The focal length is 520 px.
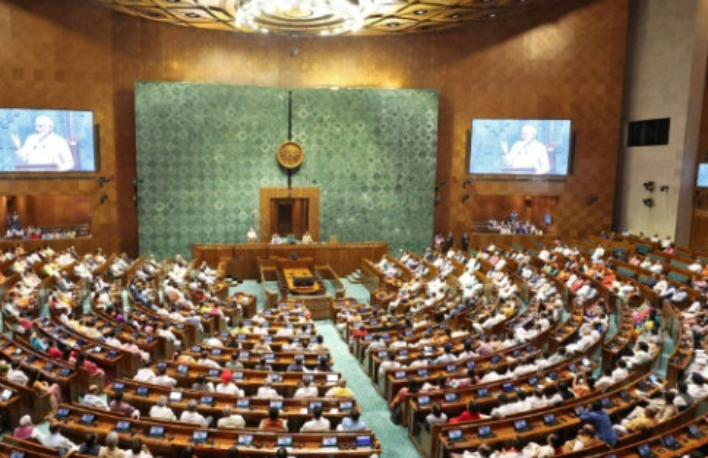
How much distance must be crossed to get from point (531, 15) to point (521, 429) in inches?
852

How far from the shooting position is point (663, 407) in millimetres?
7651

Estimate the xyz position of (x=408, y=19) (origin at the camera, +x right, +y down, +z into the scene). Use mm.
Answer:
(2241, -8881, 22430)

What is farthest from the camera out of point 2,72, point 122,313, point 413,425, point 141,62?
point 141,62

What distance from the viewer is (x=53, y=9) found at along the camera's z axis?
19.8m

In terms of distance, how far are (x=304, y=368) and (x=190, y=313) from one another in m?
4.77

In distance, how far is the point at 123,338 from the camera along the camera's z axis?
35.0 ft

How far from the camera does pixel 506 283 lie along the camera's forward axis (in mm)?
16065

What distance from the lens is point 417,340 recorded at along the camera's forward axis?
38.9ft

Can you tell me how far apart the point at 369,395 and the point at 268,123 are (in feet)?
53.1

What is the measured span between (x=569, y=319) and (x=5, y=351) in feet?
38.6

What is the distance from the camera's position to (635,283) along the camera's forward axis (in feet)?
48.7

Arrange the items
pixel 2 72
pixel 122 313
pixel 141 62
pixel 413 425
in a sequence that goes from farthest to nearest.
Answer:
1. pixel 141 62
2. pixel 2 72
3. pixel 122 313
4. pixel 413 425

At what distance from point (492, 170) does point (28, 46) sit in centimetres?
2044

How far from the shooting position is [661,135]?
74.4 feet

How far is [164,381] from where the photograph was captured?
8.50m

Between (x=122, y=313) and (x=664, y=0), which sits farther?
(x=664, y=0)

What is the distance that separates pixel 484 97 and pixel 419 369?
18.2m

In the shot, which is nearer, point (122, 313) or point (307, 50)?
point (122, 313)

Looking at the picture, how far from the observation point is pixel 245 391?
884 centimetres

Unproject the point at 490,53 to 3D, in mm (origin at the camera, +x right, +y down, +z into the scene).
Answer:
(6197, -8089, 24705)

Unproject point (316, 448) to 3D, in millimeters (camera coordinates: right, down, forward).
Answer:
(-517, 2923, 6855)

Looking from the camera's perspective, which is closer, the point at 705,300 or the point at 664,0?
the point at 705,300
